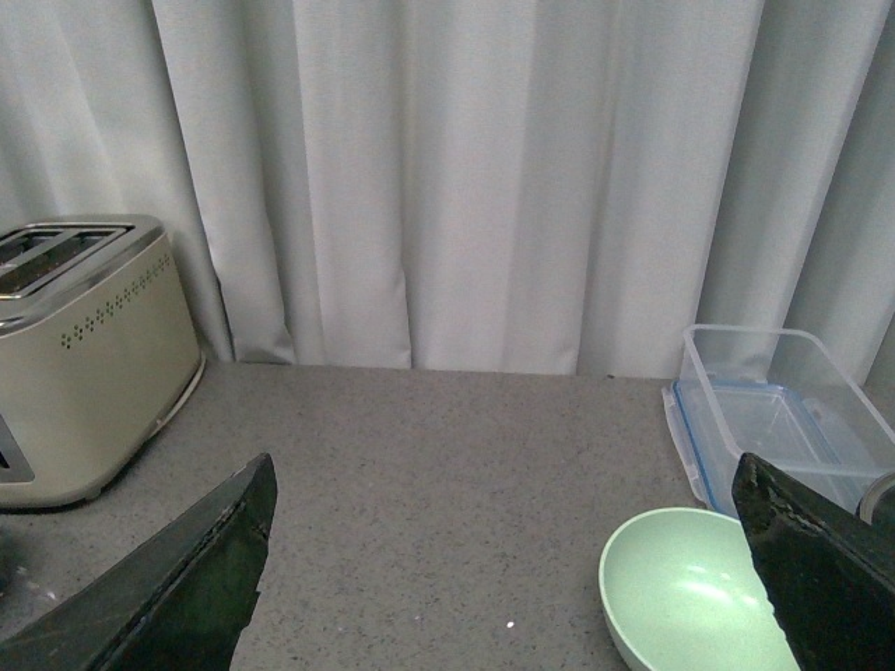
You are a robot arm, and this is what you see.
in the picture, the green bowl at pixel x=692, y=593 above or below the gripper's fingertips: Below.
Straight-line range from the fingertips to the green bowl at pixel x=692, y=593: 36.9 cm.
